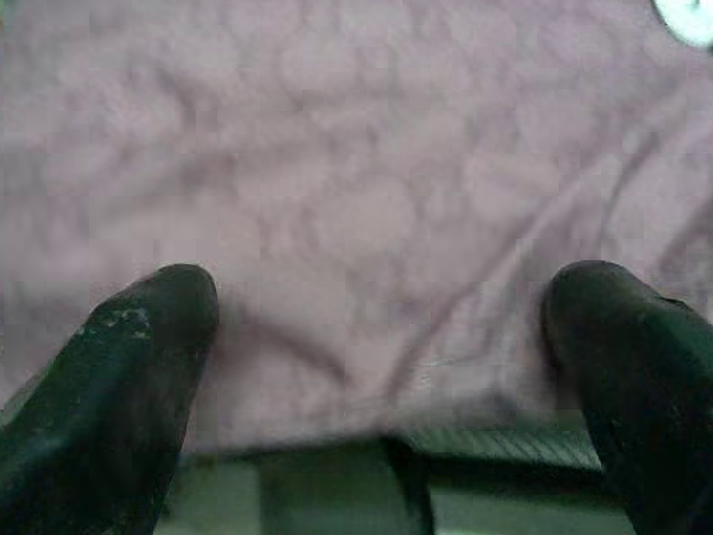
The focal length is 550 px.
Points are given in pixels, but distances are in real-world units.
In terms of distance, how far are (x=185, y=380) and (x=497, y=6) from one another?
144mm

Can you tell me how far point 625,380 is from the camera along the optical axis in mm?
77

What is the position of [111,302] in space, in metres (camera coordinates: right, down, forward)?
(-0.036, 0.005, 0.078)

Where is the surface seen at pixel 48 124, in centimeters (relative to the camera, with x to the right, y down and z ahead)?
(-8.4, -3.9, 14.6)

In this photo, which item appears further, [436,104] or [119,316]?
[436,104]

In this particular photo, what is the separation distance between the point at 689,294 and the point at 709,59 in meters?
0.091

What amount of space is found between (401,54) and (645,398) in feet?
0.377

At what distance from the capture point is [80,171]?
0.134 m

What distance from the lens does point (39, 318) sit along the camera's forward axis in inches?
4.56

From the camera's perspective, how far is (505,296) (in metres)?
0.109

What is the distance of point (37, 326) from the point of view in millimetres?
116

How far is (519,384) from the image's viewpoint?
0.337 ft

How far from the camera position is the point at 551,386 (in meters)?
0.103

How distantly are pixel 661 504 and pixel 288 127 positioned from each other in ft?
0.361

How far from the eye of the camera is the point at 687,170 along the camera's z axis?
126 millimetres

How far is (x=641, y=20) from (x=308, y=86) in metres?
0.106

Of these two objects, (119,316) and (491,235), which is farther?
(491,235)

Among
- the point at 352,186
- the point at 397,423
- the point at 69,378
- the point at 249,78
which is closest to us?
the point at 69,378

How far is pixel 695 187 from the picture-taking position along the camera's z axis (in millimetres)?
123

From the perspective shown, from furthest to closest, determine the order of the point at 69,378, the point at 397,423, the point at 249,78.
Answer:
the point at 249,78 > the point at 397,423 > the point at 69,378

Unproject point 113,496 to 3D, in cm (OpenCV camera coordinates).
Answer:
(-2.8, 2.7, 6.4)

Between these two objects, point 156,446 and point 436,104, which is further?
point 436,104

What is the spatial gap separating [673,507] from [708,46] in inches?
5.99
